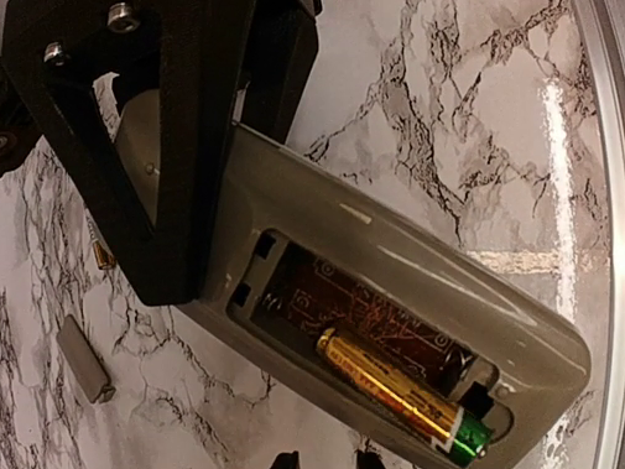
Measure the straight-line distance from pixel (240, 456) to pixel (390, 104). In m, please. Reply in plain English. From pixel (240, 456) to pixel (390, 104) it is 0.184 meters.
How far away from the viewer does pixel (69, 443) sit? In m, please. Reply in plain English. The camera sees pixel (69, 443) at a depth of 0.228 meters.
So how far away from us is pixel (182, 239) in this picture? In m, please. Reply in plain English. The estimated depth of pixel (182, 239) from the camera is 0.084 meters.
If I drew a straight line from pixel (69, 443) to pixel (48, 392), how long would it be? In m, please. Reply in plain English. The estimated distance from pixel (48, 392) to pixel (69, 443) is 0.038 meters.
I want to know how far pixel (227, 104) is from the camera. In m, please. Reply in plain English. Along the camera's viewing axis, pixel (227, 104) is 0.079 meters out.
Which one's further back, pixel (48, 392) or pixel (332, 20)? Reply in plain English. Looking at pixel (48, 392) and pixel (332, 20), the one further back is pixel (48, 392).
